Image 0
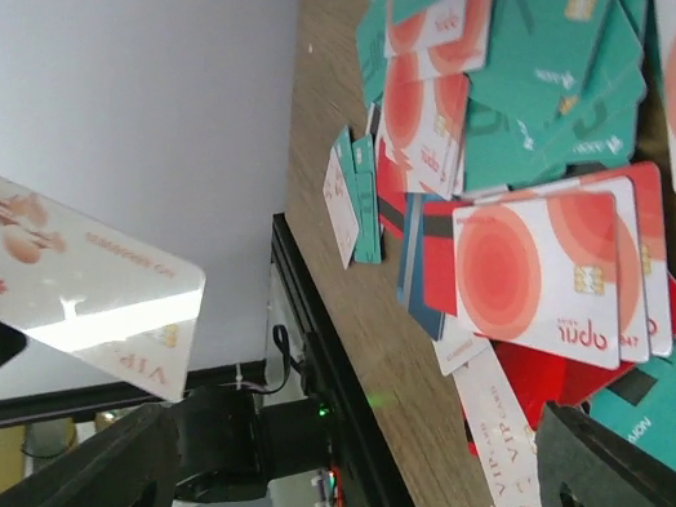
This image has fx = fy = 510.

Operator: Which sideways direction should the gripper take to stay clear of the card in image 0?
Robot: right
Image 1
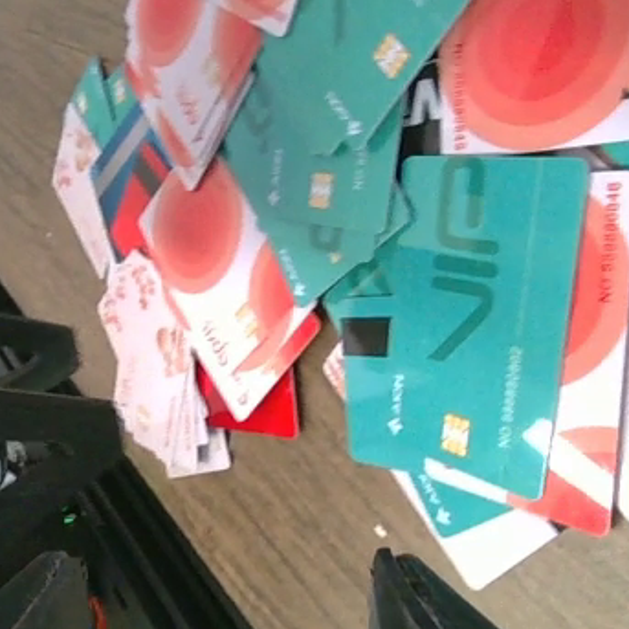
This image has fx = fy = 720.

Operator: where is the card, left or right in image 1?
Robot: right
